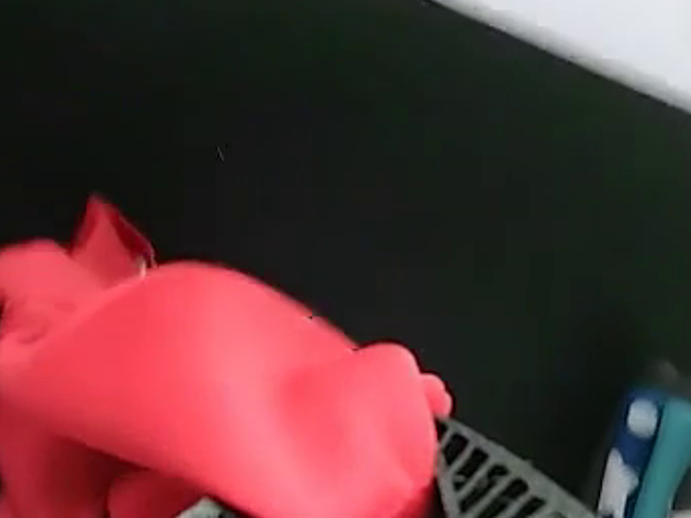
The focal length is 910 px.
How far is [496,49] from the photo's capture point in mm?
426

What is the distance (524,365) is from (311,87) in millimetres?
154

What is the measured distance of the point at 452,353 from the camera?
364 mm

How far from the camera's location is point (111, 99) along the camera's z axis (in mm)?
396

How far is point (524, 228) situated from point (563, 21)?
10.5cm

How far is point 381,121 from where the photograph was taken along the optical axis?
404 millimetres

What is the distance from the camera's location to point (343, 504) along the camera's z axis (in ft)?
0.364

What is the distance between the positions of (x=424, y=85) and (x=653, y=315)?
0.473ft

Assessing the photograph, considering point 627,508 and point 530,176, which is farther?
point 530,176

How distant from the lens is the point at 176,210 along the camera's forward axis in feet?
1.241

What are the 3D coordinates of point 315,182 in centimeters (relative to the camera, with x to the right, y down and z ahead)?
(-1.3, -3.2, 38.9)

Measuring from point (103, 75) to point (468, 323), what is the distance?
0.611 feet

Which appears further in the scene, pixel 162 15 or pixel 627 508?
pixel 162 15

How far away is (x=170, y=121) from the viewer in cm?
39.5

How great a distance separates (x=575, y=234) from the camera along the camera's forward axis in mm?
390

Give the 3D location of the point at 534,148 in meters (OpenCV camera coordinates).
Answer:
(0.085, -0.050, 0.406)

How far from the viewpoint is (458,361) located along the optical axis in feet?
1.190

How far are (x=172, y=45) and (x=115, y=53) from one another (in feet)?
0.078

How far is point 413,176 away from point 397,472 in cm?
28.6

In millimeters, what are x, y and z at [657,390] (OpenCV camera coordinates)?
(121, 51, 347)
